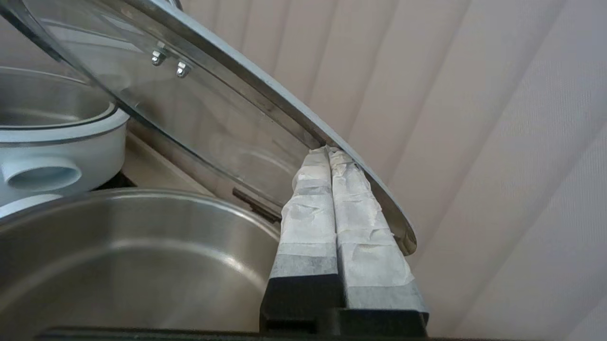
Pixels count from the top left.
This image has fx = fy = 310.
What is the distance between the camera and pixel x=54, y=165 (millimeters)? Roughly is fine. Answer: 405 millimeters
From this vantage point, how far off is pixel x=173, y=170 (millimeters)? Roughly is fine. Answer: 610 millimeters
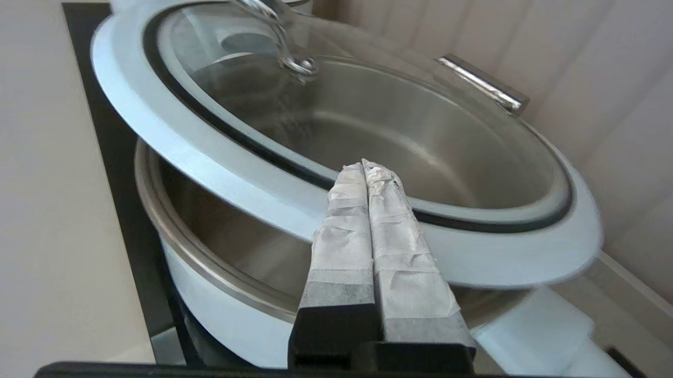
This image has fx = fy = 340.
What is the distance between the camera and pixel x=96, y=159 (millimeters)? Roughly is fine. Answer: 358 millimeters
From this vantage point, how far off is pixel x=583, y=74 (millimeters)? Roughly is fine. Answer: 343 millimeters
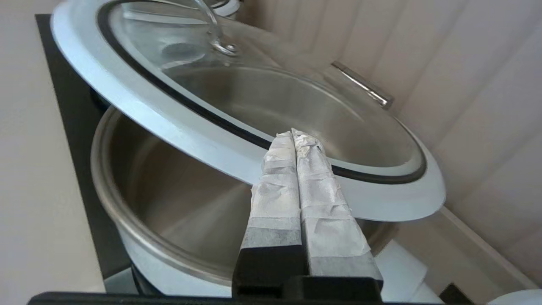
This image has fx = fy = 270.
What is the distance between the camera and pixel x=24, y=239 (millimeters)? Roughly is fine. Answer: 278 millimeters
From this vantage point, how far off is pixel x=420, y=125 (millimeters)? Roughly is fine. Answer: 405 millimeters
